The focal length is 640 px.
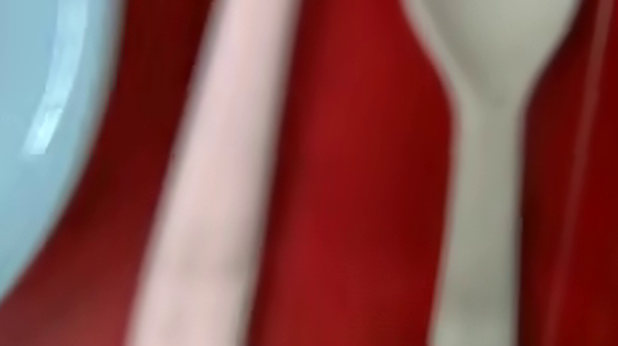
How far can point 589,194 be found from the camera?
128 millimetres

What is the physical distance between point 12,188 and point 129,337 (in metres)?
0.04

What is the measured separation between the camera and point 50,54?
0.13 meters

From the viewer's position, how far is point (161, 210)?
137 millimetres

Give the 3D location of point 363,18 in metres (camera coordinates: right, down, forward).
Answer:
(0.011, -0.031, 0.130)

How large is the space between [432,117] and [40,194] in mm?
79

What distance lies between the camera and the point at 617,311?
12.5cm

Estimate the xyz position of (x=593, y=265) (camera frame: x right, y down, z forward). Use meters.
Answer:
(0.059, 0.019, 0.128)

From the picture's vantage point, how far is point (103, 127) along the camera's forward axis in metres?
0.14

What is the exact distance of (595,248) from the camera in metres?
0.13

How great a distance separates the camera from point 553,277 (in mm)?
131

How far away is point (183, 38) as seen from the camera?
13.3 centimetres

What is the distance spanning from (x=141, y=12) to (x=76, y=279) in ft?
0.19

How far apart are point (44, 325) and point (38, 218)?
0.096 ft

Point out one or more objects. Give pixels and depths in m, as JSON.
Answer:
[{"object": "white plastic fork", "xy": [214, 176], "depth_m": 0.128}, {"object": "white plastic spoon", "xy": [492, 16], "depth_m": 0.122}]
